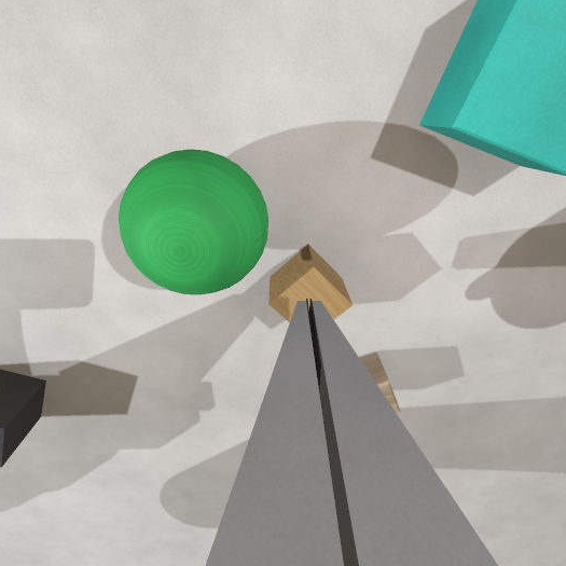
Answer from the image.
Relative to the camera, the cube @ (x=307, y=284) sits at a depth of 5.7 inches.
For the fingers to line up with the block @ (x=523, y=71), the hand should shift 2.8 inches right.
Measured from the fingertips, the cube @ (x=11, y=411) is 6.9 inches away.
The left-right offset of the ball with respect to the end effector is 1.5 inches left.
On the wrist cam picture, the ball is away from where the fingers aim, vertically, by 1.7 inches up.
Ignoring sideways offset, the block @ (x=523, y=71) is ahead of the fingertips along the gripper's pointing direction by 0.6 inches.
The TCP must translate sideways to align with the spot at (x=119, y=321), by 4.1 inches left.
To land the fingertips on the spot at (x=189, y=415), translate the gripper 2.9 inches left, 4.3 inches down and 1.5 inches forward.
